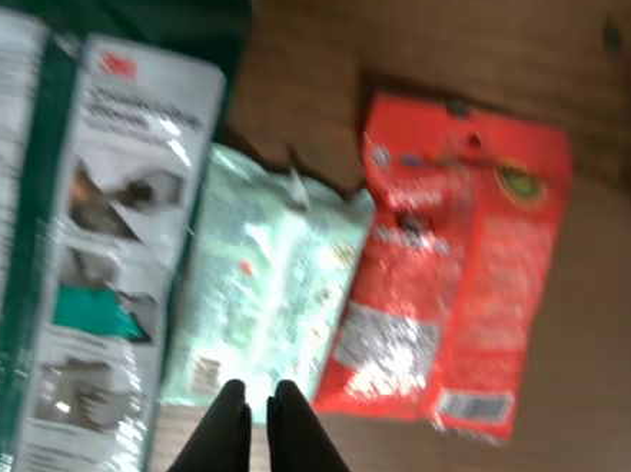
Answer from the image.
I'm curious how wide the red snack pack near (470,173) is. I need it in meters. Answer: 0.088 meters
Could you tell me how long the red snack pack near (470,173) is in the real world (meters)? Answer: 0.154 meters
what depth is the red snack pack near (470,173) at
I need it in meters. Answer: 0.214 meters
